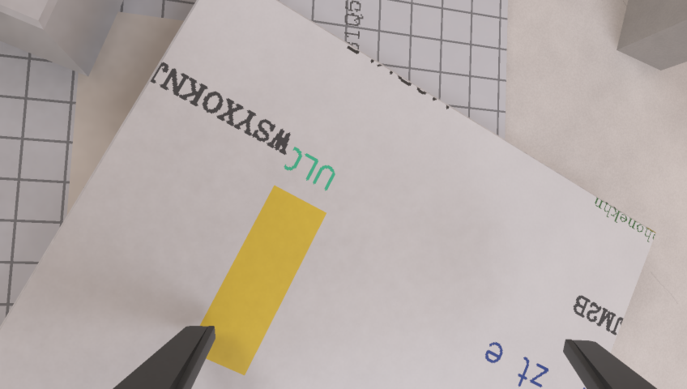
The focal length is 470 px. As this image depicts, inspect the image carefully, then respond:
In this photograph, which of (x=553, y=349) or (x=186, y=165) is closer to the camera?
(x=186, y=165)

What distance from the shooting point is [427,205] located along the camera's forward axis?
0.521ft

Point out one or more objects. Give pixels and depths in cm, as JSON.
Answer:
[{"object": "box", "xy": [317, 232], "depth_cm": 14.9}]

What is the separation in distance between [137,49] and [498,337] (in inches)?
6.24

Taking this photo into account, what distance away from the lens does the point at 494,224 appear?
16.4 centimetres

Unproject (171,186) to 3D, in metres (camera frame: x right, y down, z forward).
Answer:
(-0.051, -0.002, 0.139)

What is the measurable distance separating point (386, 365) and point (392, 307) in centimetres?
1.8

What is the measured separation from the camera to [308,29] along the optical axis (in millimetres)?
152

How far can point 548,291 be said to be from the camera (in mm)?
168

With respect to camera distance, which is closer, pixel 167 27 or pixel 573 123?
pixel 167 27

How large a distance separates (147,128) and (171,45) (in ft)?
0.085

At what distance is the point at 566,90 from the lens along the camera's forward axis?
0.672ft

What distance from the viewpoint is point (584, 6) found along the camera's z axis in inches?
8.24

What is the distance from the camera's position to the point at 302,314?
14.7cm

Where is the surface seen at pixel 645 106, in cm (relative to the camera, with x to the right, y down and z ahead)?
(13.7, -4.0, 21.5)

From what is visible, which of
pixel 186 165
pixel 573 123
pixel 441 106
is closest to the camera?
pixel 186 165

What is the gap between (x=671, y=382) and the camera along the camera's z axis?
21.0 cm

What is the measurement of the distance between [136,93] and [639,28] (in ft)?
0.674
